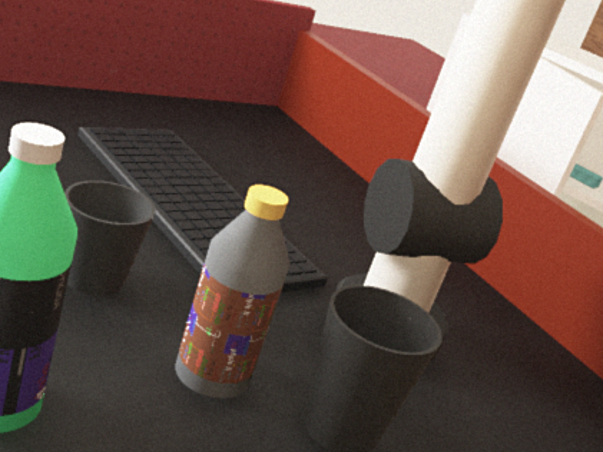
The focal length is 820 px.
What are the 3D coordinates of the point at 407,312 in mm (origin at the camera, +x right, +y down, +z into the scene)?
(85, 70, 655)

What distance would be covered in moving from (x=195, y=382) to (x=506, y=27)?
0.376 meters

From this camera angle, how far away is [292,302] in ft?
2.681

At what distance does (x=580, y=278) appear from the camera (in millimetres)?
888

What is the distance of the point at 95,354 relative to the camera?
0.656 metres

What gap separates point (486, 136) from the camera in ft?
2.266

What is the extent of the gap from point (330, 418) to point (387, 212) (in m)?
0.203

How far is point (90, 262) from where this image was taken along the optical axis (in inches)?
27.77

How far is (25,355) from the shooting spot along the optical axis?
20.90 inches

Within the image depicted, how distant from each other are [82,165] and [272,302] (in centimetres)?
41.5

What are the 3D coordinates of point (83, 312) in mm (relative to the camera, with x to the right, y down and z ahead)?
(-186, 74, 700)

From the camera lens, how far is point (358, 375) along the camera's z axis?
1.954 feet

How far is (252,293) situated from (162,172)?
0.383 metres

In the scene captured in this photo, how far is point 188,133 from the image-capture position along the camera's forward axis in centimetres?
113.2

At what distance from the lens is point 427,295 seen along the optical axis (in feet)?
2.514

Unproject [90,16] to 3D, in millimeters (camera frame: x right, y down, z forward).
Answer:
(-287, -286, 1117)
